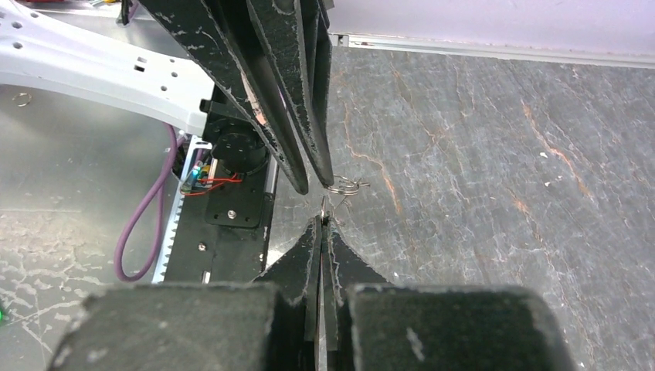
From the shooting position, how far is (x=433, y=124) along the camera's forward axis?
498 millimetres

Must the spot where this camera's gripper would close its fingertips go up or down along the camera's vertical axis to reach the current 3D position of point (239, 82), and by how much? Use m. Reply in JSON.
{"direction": "up", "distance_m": 0.056}

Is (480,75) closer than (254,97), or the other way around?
(254,97)

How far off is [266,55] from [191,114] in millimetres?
229

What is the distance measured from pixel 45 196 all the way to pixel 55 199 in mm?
15

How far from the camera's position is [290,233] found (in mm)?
425

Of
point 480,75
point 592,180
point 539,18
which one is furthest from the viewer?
point 539,18

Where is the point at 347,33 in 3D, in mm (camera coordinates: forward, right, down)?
(593, 39, -272)

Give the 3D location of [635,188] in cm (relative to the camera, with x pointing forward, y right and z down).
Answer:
(46.4, 43.4, 0.2)

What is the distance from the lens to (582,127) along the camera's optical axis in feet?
1.65

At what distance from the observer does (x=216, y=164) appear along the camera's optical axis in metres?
0.45

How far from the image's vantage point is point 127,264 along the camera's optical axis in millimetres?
400

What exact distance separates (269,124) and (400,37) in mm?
539

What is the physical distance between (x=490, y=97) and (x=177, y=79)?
45.2cm

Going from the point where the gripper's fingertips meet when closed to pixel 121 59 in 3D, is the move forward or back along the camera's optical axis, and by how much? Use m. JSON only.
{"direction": "forward", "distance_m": 0.152}

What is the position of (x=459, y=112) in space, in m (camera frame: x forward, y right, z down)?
(0.508, 0.204, -0.113)

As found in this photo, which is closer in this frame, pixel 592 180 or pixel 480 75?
pixel 592 180

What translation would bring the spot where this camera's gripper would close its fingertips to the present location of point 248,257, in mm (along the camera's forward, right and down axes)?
(259, -93, 70)

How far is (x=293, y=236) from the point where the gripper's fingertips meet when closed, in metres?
0.28

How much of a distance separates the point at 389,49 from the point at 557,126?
28.7cm

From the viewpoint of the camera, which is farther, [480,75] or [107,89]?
[480,75]

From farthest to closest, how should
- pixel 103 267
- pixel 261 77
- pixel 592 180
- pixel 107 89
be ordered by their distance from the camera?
pixel 592 180, pixel 103 267, pixel 107 89, pixel 261 77

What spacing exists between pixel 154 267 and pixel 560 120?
24.03 inches

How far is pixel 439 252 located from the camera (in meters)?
0.42

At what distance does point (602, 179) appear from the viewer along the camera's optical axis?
46.8 centimetres

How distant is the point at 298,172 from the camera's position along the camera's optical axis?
5.86 inches

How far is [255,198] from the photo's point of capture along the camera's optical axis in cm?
43.2
